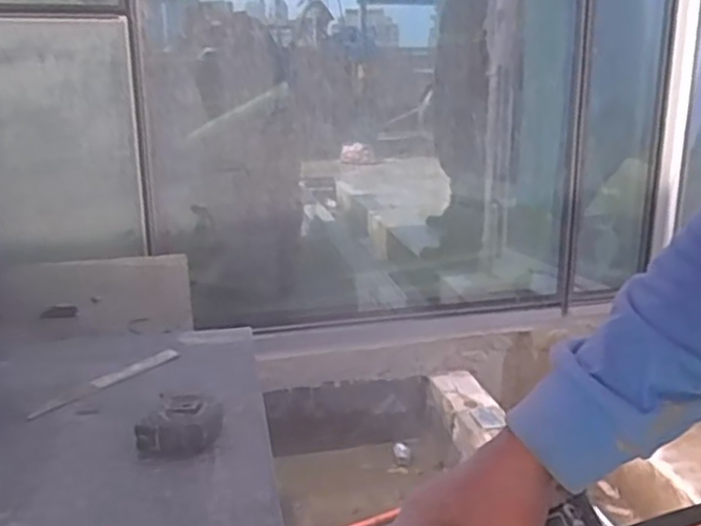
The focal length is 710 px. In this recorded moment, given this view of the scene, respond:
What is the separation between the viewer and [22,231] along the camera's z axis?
6.447ft

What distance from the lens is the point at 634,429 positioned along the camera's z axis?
39.7 cm

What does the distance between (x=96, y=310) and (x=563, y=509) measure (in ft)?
3.75

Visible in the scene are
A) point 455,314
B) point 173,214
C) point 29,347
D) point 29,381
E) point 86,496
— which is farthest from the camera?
point 455,314

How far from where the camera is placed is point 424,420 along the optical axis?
2.28 m

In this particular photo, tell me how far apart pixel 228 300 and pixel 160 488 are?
52.76 inches

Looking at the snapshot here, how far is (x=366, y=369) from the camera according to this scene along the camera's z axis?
2222mm

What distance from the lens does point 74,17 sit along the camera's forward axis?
1.85 metres

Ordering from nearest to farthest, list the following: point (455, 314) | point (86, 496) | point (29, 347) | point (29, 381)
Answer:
point (86, 496), point (29, 381), point (29, 347), point (455, 314)

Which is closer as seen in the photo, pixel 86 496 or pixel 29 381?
pixel 86 496

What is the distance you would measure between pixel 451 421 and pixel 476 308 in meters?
0.40

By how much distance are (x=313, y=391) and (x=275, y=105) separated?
0.86 metres

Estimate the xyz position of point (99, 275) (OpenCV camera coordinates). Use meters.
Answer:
(-0.569, 0.027, 1.640)

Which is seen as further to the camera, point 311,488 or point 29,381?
point 311,488

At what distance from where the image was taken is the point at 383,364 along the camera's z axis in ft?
7.31

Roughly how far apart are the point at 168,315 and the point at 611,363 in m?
1.22

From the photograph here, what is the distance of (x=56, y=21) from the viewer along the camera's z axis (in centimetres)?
184.3

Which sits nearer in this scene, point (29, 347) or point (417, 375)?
point (29, 347)

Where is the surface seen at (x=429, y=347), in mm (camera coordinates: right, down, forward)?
(251, 268, 2258)

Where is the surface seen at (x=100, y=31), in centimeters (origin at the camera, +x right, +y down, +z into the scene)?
(-64.9, -60.3, 186.3)

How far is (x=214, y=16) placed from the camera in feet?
6.37

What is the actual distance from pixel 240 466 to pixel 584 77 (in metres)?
1.87

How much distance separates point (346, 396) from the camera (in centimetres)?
222.2
